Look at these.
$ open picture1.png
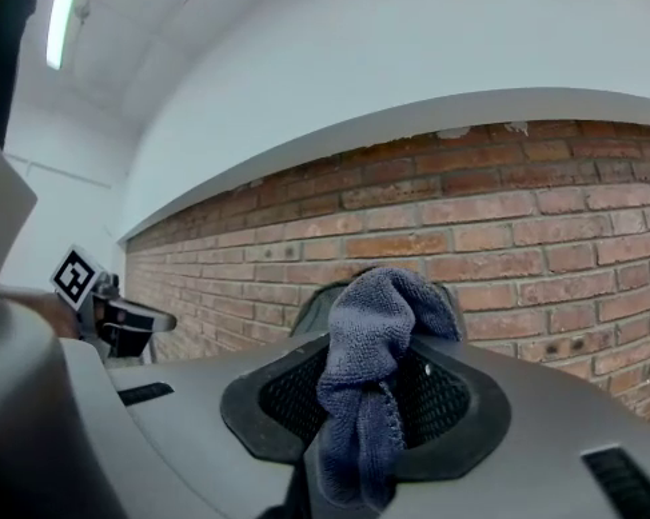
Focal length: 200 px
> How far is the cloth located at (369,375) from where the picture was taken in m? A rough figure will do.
Approximately 0.08 m.
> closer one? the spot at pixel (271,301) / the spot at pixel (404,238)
Closer: the spot at pixel (404,238)
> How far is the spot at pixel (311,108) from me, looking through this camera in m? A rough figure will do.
Around 0.36 m.
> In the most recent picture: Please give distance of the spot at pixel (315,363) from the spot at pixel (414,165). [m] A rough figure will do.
I get 0.44 m.
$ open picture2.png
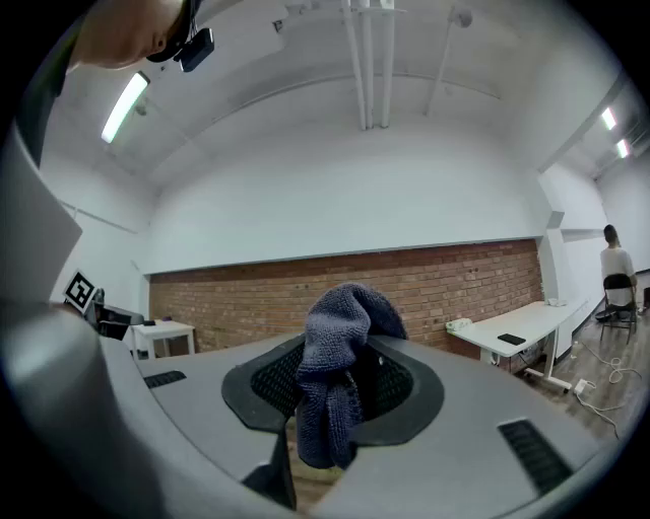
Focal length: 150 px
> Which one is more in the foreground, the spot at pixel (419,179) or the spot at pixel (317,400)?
The spot at pixel (317,400), I think.
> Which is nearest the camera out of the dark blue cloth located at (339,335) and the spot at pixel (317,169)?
That's the dark blue cloth located at (339,335).
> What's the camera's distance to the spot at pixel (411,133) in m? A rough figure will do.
Close to 1.23 m.
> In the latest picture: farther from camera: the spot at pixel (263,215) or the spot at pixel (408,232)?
Probably the spot at pixel (263,215).
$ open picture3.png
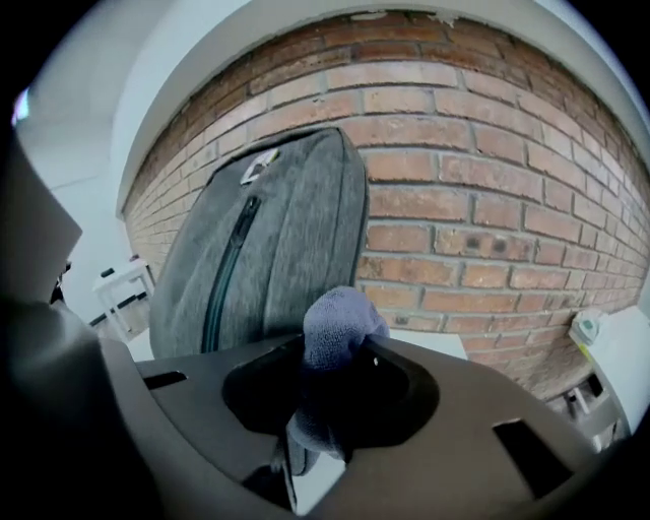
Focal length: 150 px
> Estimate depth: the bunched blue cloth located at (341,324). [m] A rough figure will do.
Its depth is about 0.08 m.
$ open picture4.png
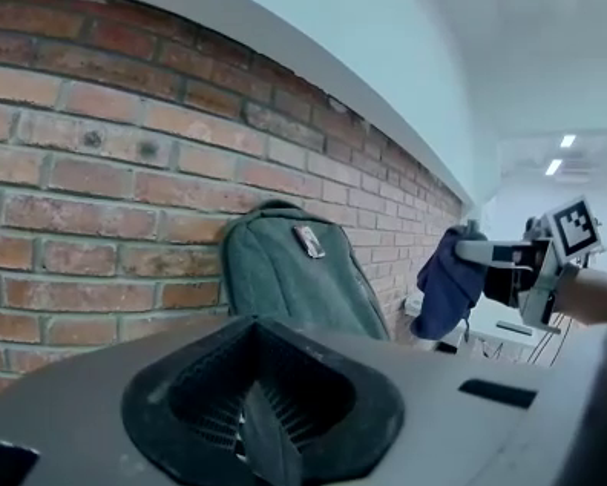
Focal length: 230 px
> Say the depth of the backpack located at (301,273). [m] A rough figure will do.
0.35 m from the camera.
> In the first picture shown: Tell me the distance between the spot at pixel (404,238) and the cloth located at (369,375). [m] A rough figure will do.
It's about 0.36 m.
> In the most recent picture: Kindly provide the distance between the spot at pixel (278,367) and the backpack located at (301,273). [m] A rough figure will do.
roughly 0.25 m
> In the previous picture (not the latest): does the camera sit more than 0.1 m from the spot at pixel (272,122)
Yes
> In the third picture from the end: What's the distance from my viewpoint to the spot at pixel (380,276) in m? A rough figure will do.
1.15 m, roughly.
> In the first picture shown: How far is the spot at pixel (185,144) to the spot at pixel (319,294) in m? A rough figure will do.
0.89 m
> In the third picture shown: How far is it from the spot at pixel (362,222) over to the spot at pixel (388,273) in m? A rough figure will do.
~0.17 m
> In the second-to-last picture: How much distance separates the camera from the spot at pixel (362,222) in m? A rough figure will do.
Its depth is about 0.14 m.
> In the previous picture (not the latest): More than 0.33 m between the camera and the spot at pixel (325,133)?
No
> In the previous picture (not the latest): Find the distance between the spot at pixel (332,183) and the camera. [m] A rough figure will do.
I'd say 0.13 m.
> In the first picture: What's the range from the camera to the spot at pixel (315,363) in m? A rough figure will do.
Estimated at 0.09 m.
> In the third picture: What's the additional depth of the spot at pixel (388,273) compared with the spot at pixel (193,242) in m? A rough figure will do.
0.14 m behind.
